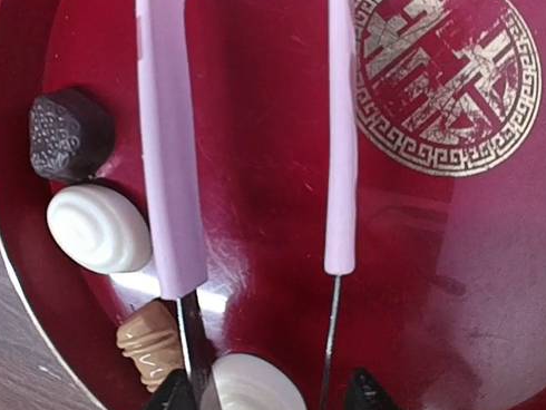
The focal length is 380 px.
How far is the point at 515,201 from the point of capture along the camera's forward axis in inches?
4.01

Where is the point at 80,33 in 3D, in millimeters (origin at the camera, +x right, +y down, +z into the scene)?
(-70, -61, 115)

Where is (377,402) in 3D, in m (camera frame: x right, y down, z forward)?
(0.023, 0.044, 0.074)

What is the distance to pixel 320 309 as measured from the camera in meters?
0.113

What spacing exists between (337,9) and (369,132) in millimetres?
44

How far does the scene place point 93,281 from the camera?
120 millimetres

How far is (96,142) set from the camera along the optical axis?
10.8cm

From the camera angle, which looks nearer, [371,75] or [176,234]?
[176,234]

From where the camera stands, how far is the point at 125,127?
0.378ft

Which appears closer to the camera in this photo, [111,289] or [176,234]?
[176,234]

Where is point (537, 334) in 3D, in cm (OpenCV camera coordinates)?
(9.2, 4.6, 10.4)

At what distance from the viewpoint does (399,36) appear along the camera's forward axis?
10.2 cm

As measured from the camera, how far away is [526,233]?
0.102 m

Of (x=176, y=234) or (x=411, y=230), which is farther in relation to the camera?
(x=411, y=230)

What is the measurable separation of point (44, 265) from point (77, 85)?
0.063 meters

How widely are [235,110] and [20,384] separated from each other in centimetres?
15.9

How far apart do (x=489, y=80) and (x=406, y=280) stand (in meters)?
0.067

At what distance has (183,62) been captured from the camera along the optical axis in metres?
0.090

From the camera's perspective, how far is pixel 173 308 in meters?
0.118

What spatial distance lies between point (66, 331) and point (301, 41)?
118 mm

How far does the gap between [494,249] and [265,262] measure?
0.236 ft
